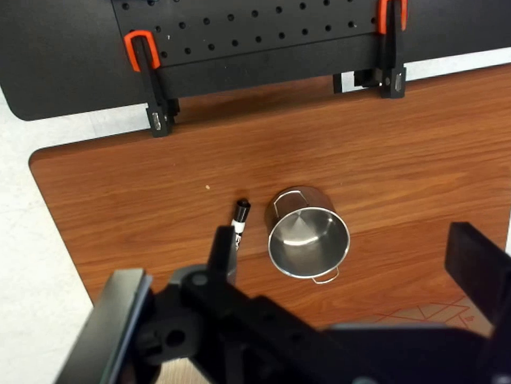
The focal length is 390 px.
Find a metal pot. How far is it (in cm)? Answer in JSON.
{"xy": [305, 225], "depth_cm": 50.6}
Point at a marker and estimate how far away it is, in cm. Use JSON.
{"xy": [241, 211], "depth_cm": 47.4}
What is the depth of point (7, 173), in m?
1.153
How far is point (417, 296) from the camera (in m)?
0.587
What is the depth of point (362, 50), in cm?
44.4
